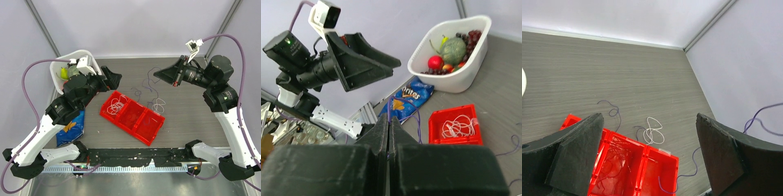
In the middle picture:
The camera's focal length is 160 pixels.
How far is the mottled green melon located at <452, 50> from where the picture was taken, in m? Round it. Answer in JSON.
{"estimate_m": 0.69}
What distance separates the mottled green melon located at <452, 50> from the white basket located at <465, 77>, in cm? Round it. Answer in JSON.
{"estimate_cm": 16}
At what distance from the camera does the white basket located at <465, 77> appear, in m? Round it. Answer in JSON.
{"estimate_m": 0.60}
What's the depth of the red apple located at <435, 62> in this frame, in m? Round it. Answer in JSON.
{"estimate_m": 0.76}
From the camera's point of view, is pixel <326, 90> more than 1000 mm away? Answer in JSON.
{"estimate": false}
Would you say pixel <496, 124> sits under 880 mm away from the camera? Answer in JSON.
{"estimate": true}
